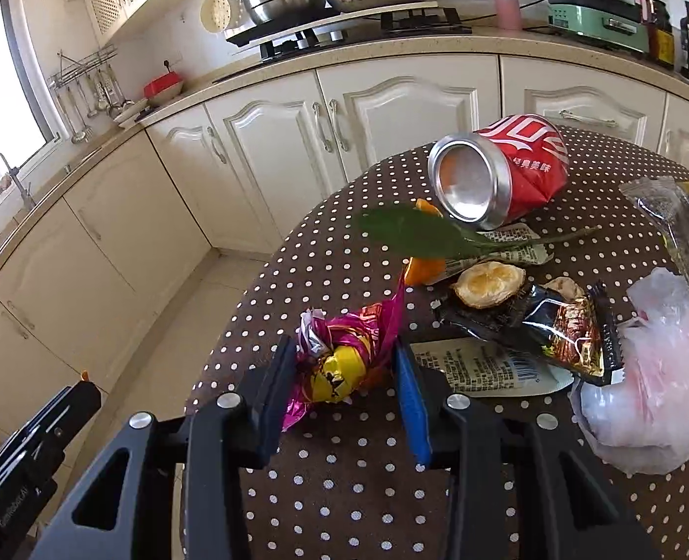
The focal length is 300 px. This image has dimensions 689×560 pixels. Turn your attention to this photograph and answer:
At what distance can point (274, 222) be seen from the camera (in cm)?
107.0

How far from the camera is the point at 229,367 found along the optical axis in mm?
156

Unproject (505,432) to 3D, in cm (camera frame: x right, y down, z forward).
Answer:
(4.2, 4.0, 6.4)

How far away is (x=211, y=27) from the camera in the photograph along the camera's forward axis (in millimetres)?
966

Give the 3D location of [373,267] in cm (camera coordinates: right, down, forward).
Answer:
(1.7, -0.7, 18.1)

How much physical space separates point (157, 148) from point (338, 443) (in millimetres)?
1289

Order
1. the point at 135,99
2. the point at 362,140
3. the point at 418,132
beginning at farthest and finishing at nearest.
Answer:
the point at 135,99 → the point at 362,140 → the point at 418,132

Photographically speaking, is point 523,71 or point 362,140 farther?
point 362,140

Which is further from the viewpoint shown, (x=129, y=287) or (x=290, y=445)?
(x=129, y=287)

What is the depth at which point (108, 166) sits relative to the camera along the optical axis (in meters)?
0.813

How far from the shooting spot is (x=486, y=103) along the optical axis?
495 mm

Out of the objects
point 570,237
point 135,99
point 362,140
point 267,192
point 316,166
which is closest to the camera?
point 570,237

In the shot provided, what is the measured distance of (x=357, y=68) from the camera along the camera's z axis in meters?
0.543

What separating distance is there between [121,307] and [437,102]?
125.9cm

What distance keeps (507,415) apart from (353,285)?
4.26 inches

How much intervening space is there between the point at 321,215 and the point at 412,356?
6.23 inches

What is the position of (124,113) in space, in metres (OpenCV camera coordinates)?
(-1.127, -0.836, 1.074)

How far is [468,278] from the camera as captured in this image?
0.462 feet

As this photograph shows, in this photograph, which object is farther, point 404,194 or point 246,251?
point 246,251

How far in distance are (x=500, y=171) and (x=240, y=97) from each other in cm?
79.9

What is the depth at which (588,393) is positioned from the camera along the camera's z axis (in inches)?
3.39

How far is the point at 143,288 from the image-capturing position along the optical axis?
1058 mm

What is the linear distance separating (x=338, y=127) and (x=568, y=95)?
542 mm
